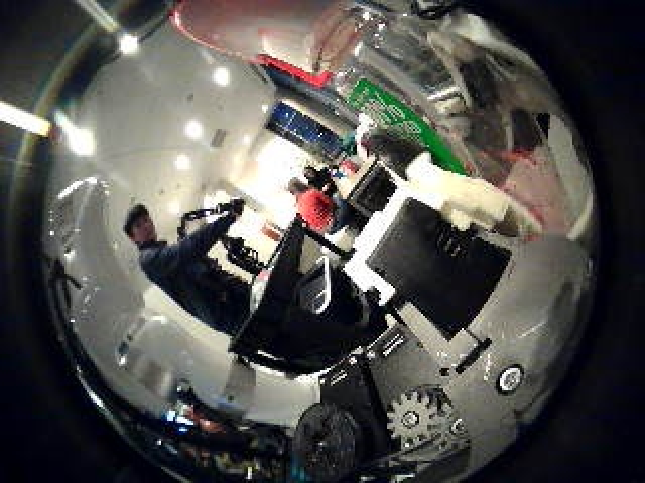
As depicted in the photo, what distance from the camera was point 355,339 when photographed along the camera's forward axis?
1.534 ft

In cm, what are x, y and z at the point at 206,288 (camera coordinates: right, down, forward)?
(-58.4, 25.8, 64.5)

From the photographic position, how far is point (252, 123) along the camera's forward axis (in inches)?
182.69

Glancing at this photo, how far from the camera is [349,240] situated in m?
1.794

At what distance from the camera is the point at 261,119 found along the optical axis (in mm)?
4856

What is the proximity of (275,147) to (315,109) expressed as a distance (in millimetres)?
2220

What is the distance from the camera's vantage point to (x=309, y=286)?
89.3 cm

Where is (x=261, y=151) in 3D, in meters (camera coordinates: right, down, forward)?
(-2.457, -3.564, 5.520)

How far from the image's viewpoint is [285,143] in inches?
219.19

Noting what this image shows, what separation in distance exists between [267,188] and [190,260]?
5.901m

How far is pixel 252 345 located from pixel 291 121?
7.227 m

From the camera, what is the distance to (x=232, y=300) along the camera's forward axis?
70.4 centimetres

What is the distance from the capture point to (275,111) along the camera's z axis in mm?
5115

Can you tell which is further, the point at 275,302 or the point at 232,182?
the point at 232,182

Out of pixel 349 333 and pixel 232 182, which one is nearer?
pixel 349 333

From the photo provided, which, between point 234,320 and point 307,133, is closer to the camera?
point 234,320

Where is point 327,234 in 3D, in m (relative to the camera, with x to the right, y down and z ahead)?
(0.088, -0.052, 1.998)

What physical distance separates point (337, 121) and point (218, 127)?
3.944 meters

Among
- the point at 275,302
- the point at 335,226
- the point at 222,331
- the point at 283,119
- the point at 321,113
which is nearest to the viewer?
the point at 275,302

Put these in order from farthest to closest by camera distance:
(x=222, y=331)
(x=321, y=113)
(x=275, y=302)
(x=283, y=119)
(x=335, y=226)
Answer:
(x=283, y=119)
(x=321, y=113)
(x=335, y=226)
(x=222, y=331)
(x=275, y=302)

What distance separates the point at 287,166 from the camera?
226.41 inches

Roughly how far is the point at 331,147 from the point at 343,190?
18.519ft

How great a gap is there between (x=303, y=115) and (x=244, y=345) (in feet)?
24.049
